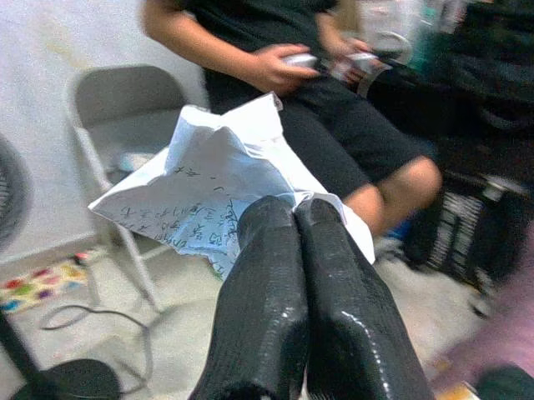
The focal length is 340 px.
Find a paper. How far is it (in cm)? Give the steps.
Pixel: (223, 162)
Endpoints: (91, 203), (314, 178)
Span in pixels = sqrt((314 - 91)**2 + (203 - 178)**2) = 224 px
Real span ~ 6.6 cm
Distance from the camera = focal length * real span / span in pixels = 340 * 6.6 / 224 = 10.0 cm
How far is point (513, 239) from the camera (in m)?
0.985
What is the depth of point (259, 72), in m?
0.718
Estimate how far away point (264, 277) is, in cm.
6.0
